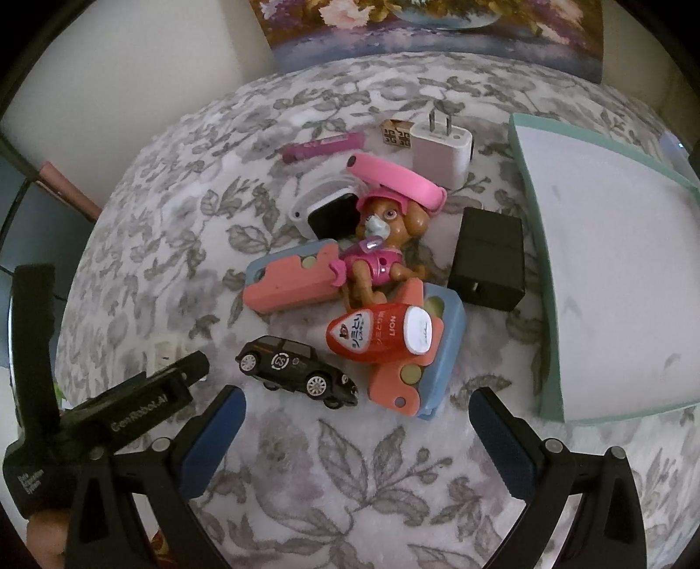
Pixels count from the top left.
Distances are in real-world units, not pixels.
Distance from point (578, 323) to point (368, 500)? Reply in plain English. It comes to 16.7 centimeters.
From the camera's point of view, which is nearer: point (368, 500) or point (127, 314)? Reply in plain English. The closer one is point (368, 500).
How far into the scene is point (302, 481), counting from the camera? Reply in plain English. 14.1 centimeters.
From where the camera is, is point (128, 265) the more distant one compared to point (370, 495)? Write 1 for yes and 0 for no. 1
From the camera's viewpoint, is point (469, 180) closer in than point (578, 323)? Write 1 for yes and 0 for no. 0
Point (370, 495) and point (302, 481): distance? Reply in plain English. Straight line: 4.3 centimeters.
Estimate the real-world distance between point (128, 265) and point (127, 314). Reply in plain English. I'd say 8.4 centimeters.
